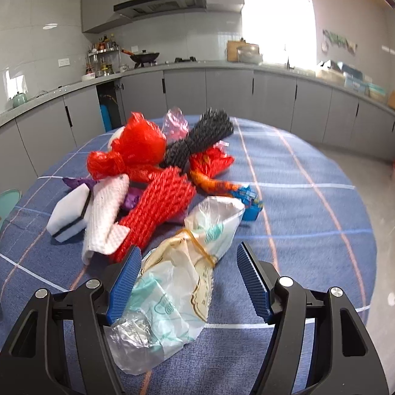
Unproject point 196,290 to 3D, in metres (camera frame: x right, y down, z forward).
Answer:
(0.000, 0.059, 0.109)

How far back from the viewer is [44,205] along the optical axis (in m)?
0.219

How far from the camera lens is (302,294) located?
64 millimetres

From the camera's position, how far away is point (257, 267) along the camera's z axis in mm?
86

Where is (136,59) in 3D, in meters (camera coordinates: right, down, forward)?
(-0.601, -1.426, 1.469)

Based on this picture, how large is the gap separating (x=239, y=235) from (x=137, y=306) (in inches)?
4.87

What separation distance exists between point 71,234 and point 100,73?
2362mm

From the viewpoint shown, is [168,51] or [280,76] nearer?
[280,76]

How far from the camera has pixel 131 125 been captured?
0.187 m

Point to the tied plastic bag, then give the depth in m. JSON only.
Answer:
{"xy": [180, 273], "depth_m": 0.112}

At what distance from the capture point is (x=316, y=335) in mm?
54

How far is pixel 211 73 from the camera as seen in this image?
1.413 metres

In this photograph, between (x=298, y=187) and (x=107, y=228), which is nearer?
(x=107, y=228)

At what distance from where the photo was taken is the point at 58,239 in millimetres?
165

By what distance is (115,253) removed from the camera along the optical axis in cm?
14.1

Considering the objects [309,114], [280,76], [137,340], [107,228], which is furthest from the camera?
[309,114]

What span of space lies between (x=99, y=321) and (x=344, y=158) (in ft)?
7.611

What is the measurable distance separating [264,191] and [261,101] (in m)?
1.653
